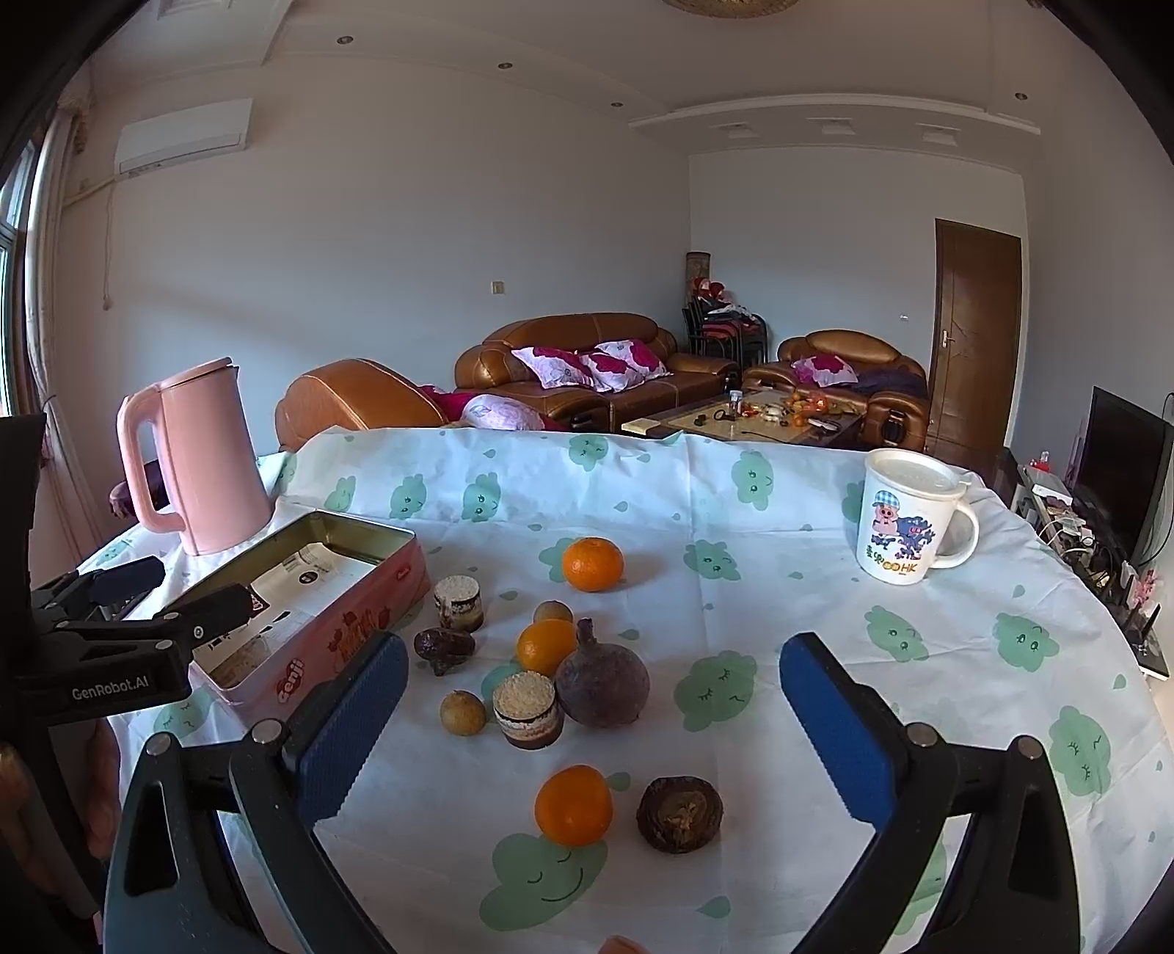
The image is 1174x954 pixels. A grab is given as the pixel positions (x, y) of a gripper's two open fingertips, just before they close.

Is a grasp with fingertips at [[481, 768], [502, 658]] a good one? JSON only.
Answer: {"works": false, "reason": "slips"}

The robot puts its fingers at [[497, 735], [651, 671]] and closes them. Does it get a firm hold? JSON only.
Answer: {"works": true}

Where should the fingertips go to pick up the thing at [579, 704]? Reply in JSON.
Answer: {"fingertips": [[569, 645], [592, 740]]}

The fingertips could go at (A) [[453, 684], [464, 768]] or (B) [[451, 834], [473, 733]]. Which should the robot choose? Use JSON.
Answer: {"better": "A", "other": "finger_hits_object"}

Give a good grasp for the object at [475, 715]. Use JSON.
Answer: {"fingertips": [[460, 763], [470, 685]]}

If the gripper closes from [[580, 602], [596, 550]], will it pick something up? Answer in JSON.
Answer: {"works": true}

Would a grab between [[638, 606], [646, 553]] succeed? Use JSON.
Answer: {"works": false, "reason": "misses"}

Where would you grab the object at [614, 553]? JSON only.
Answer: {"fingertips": [[560, 566], [629, 580]]}

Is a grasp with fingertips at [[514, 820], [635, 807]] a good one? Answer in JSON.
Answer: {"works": true}

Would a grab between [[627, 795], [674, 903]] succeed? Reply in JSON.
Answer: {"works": false, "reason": "slips"}

